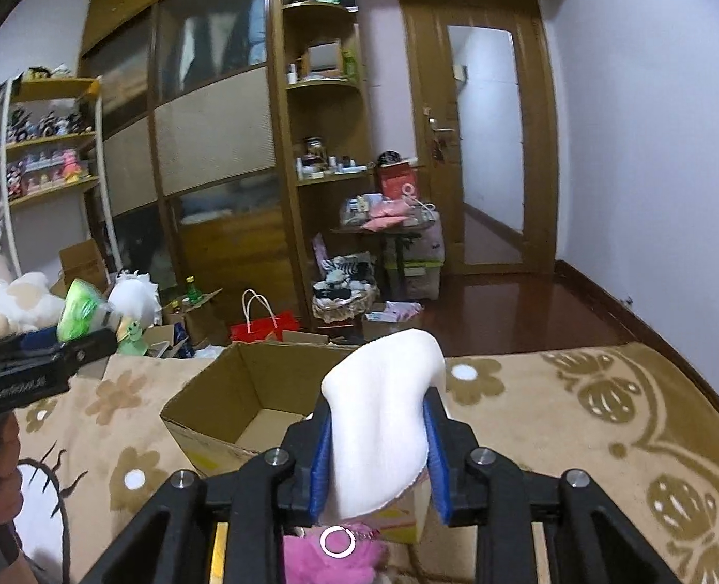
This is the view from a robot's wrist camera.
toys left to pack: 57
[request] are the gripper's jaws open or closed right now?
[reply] they're partly open, with a white soft item held between them.
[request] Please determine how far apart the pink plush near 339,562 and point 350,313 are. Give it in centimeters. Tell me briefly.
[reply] Close to 115 cm.
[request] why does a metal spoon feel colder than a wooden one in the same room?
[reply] metal conducts heat away from your hand faster than wood does.
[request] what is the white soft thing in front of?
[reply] it's in front of the open cardboard box.
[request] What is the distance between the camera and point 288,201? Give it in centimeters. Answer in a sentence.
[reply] The camera is 129 cm from point 288,201.
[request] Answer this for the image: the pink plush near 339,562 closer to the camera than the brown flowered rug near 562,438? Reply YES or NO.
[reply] YES
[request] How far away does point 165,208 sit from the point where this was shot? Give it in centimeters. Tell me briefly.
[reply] 134 cm, roughly.
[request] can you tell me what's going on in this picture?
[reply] a black gripper holds up a white soft item by an open cardboard box on a flowered brown and beige covering, in a room with wooden shelves, a cabinet, a door and lots of toys and bags.
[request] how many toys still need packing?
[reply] 57 toys
